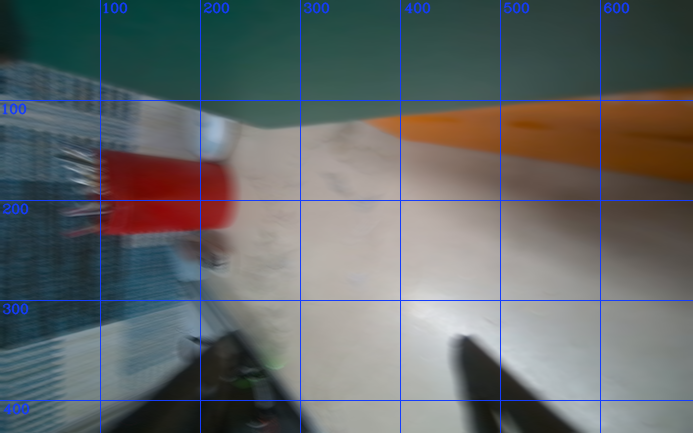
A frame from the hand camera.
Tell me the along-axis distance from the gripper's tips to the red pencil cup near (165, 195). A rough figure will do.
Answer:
24 cm
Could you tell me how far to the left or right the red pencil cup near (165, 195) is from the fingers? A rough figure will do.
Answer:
25 cm to the left
